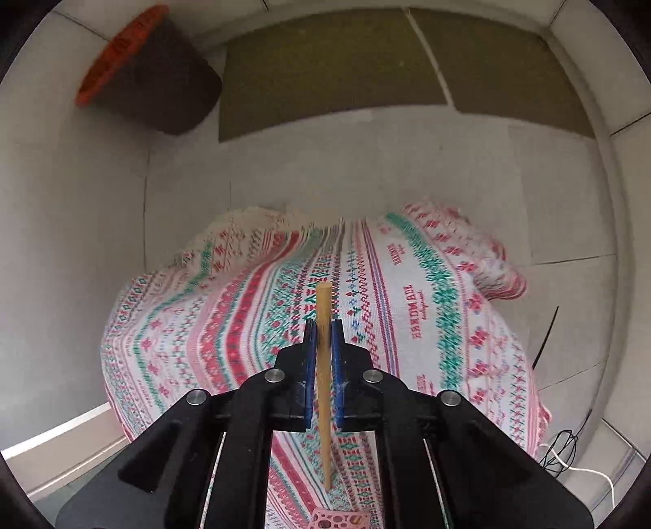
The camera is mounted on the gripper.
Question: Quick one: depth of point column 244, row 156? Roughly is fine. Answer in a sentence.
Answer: Point column 244, row 156 is at a depth of 18 inches.

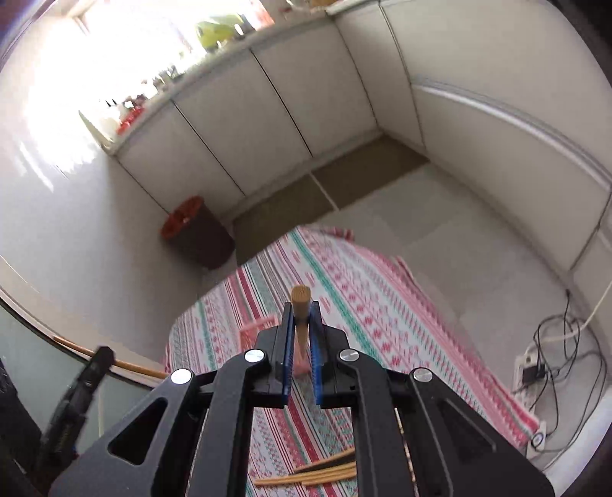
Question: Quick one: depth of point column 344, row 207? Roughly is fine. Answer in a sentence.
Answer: Point column 344, row 207 is at a depth of 38 inches.

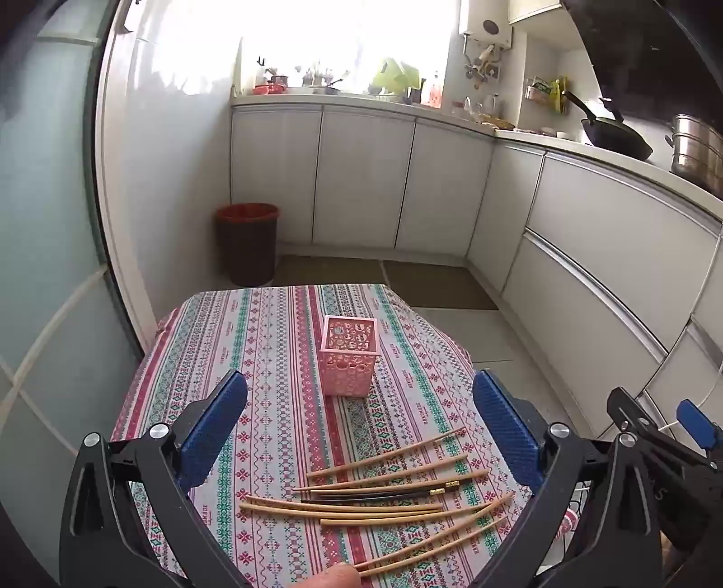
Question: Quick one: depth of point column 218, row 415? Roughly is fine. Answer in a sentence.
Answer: Point column 218, row 415 is at a depth of 3 inches.

